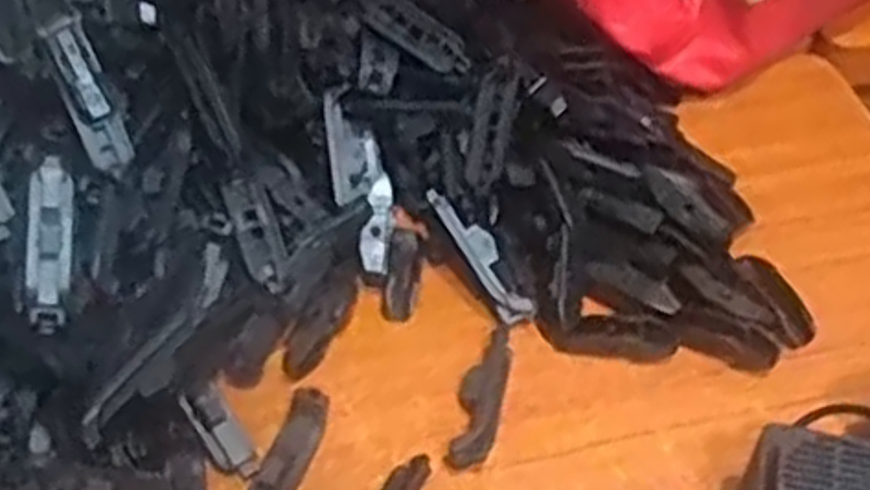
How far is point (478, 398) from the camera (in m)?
0.50
